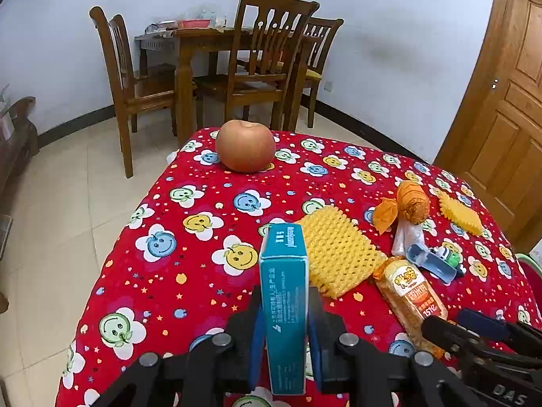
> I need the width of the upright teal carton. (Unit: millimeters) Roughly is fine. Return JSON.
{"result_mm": 18}
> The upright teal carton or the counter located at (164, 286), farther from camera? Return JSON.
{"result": "counter"}
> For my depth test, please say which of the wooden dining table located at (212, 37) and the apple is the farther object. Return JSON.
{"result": "wooden dining table"}
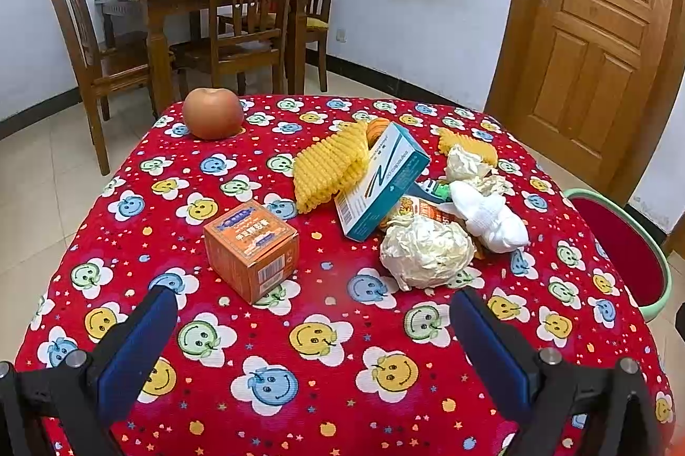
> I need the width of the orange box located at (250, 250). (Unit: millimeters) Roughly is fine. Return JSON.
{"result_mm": 61}
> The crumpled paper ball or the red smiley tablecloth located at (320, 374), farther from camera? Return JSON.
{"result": "crumpled paper ball"}
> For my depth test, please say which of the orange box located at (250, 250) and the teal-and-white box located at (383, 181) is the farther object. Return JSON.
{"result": "teal-and-white box"}
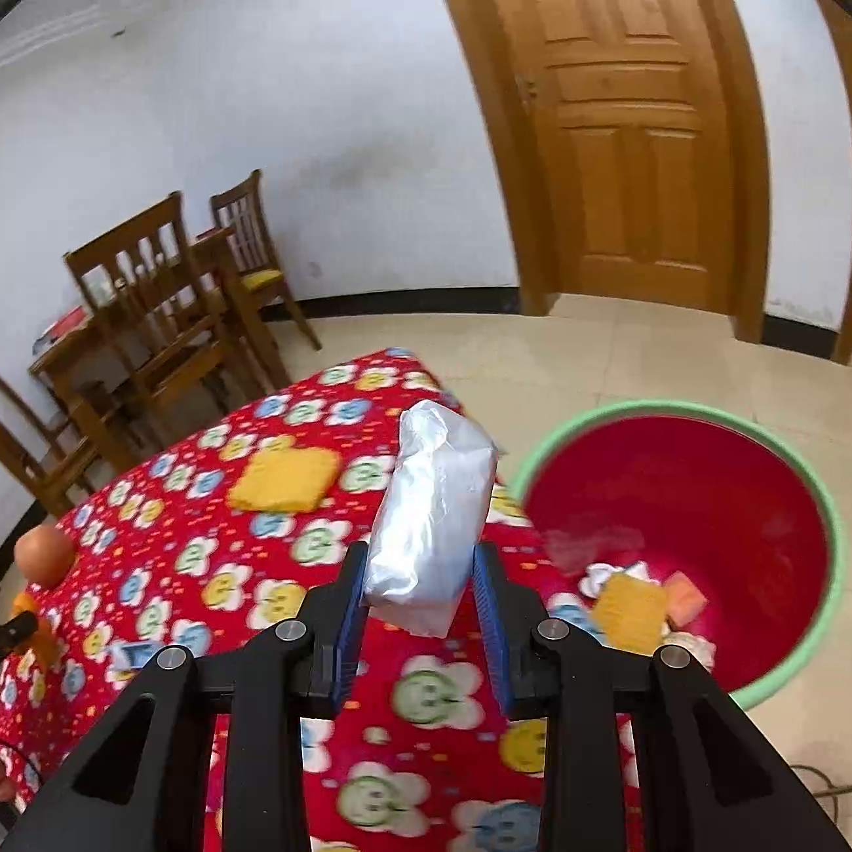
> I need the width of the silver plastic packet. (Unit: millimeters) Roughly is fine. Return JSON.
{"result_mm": 29}
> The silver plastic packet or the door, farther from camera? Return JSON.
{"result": "door"}
